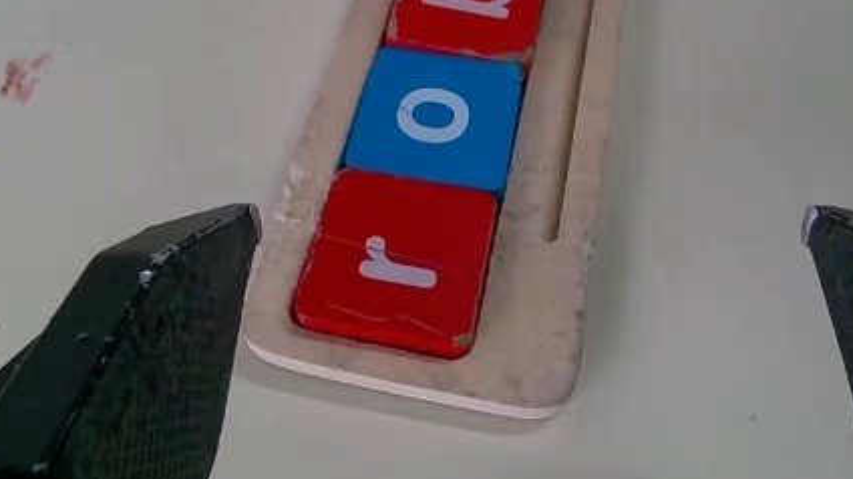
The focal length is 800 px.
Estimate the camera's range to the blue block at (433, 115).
approximately 160 millimeters
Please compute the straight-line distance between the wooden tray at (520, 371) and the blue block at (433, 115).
approximately 54 millimeters
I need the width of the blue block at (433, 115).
approximately 31 millimeters
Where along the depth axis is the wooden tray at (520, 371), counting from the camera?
approximately 139 millimeters
